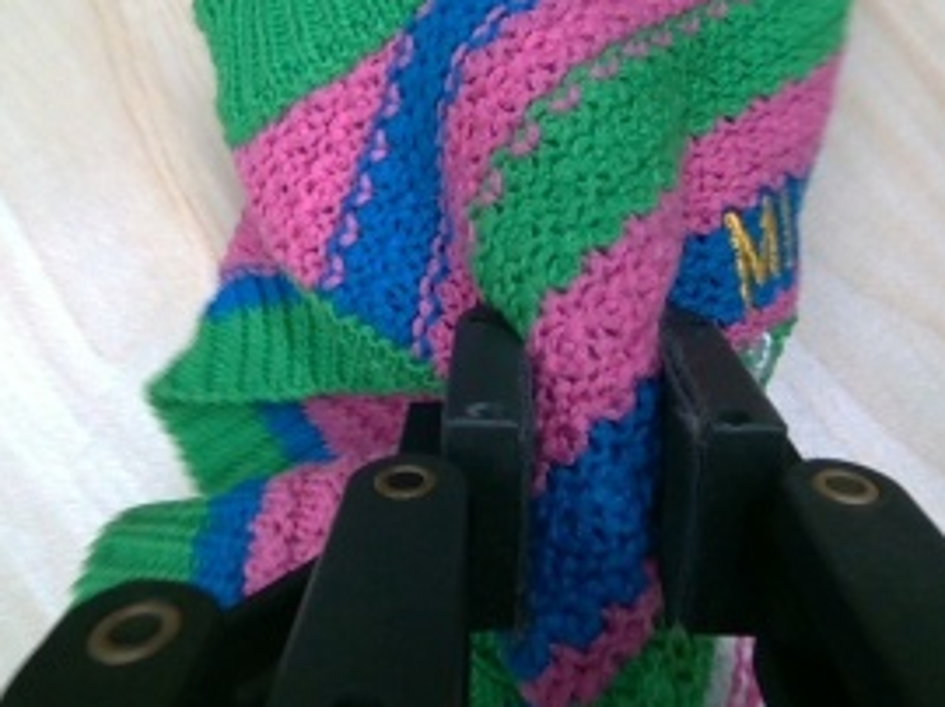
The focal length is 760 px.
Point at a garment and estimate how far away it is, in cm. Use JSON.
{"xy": [526, 64], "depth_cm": 9.3}
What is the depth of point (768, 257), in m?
0.119
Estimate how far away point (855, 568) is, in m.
0.059
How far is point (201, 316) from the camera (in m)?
0.141
